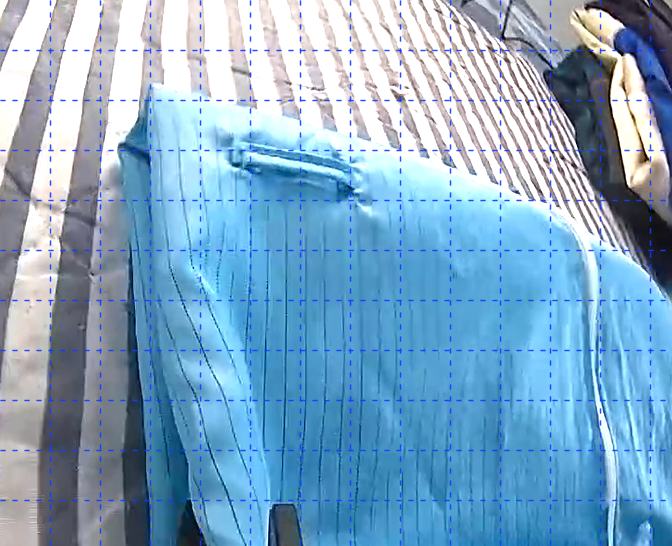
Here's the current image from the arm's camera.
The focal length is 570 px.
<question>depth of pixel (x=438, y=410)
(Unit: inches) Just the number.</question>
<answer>6.5</answer>
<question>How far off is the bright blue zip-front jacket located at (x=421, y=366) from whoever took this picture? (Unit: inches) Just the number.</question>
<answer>6.6</answer>
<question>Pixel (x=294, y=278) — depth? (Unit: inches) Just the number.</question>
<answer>6.2</answer>
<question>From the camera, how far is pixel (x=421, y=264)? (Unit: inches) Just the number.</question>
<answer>7.1</answer>
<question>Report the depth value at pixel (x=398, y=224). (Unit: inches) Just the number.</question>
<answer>7.2</answer>
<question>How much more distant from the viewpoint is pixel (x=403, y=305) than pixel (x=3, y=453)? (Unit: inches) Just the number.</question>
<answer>2.2</answer>
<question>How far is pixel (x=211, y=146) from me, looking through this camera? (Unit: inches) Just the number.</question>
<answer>6.4</answer>
